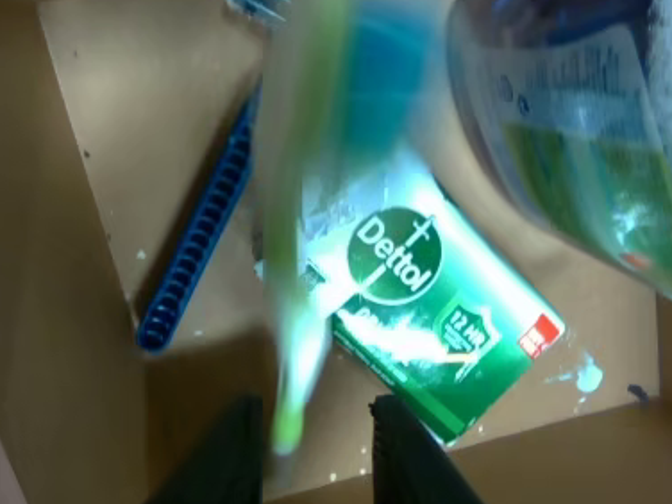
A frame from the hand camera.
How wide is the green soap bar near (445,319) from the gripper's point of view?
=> approximately 50 millimeters
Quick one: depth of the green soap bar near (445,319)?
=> approximately 170 millimeters
